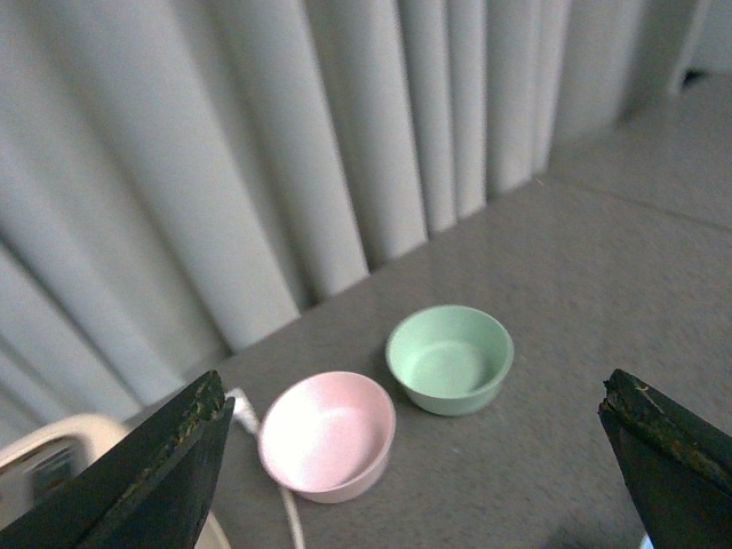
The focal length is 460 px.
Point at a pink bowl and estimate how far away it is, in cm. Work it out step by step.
Location: (326, 434)
Opposite edges: (310, 498), (342, 372)
Span in pixels = √((342 - 310)² + (498 - 372)²) = 130 px
Actual span ≈ 12.0 cm
Distance = focal length · actual span / span in pixels = 460 · 12.0 / 130 = 42.5 cm
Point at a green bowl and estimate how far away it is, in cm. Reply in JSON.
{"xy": [448, 351], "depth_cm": 49.8}
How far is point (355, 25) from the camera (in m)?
0.443
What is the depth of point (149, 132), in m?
0.387
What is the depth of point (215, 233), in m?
0.463
